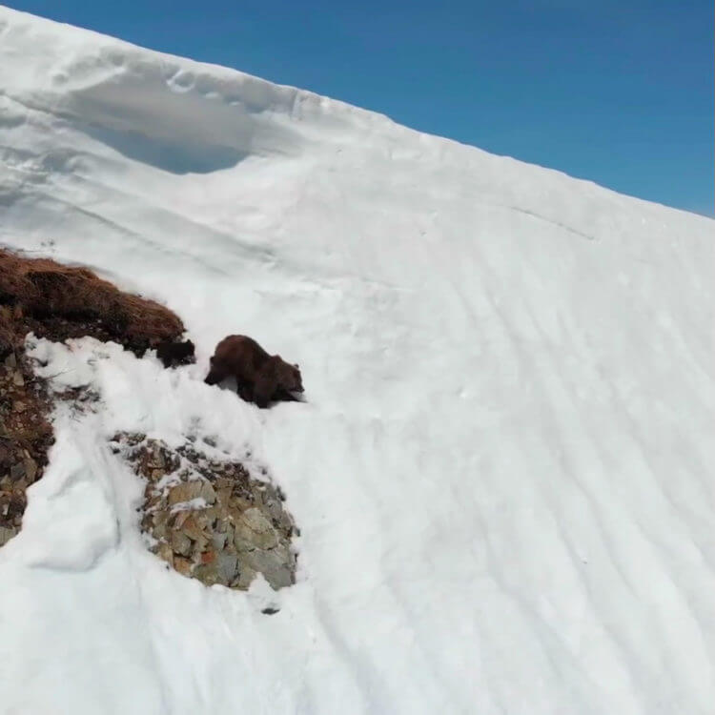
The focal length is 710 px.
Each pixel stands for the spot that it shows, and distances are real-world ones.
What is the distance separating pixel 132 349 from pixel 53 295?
72 cm

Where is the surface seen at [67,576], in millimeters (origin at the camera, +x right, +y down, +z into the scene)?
(-1569, 1182, 3840)

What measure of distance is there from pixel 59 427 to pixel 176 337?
1657 mm

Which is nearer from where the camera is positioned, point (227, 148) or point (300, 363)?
point (300, 363)

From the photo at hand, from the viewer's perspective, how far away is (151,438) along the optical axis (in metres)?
5.05

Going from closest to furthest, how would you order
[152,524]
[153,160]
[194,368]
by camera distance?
1. [152,524]
2. [194,368]
3. [153,160]

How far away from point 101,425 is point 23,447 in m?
0.60

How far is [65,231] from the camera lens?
22.3 ft

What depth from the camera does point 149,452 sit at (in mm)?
4961

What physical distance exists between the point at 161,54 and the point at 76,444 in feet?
17.7

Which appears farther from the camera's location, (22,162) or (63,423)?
(22,162)

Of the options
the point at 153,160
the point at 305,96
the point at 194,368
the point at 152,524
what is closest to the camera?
the point at 152,524

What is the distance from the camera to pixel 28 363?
16.3 feet

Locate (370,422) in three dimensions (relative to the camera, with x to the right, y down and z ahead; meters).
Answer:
(0.12, 0.60, 6.48)

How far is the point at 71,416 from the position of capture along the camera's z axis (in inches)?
190

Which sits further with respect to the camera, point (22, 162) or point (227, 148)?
point (227, 148)

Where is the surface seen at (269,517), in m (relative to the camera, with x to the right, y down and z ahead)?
(-0.64, 1.15, 5.13)

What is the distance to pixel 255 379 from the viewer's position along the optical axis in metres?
6.00

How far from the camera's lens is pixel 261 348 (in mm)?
6199

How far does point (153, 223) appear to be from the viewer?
24.3ft

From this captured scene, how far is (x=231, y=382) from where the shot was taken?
596cm

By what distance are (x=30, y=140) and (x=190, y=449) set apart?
3.86 metres

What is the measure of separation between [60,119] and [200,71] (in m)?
1.94
